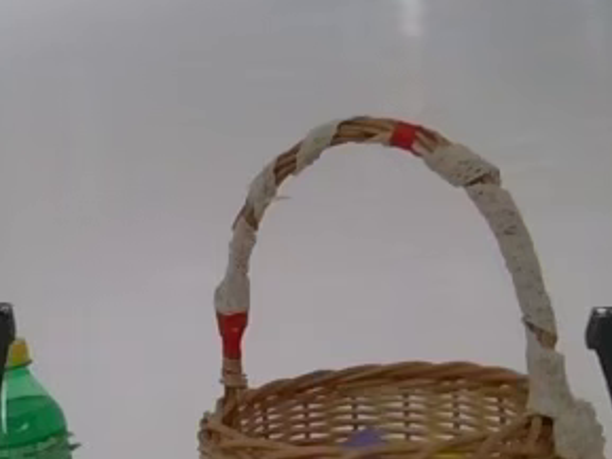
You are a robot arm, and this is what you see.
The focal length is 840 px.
- the spot at pixel column 354, row 371 observed depth: 21.3 inches
- the spot at pixel column 428, row 398 observed depth: 20.6 inches
- the spot at pixel column 604, row 341 observed depth: 4.2 inches
- the spot at pixel column 212, row 417 observed depth: 19.2 inches
- the spot at pixel column 354, row 371 to the spot at pixel column 604, row 341 dist: 17.3 inches
